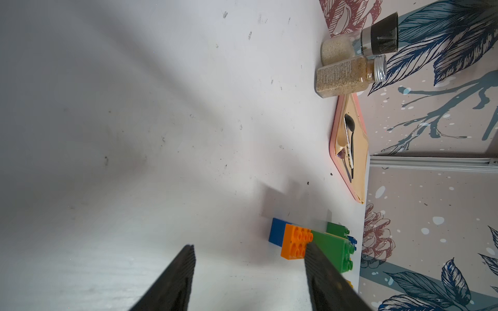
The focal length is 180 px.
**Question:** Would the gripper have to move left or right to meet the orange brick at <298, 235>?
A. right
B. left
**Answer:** A

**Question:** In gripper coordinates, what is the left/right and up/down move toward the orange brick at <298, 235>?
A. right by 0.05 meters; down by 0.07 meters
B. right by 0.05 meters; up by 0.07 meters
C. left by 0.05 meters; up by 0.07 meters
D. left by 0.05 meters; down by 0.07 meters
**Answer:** A

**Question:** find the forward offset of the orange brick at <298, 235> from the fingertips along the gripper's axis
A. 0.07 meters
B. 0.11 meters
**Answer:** A

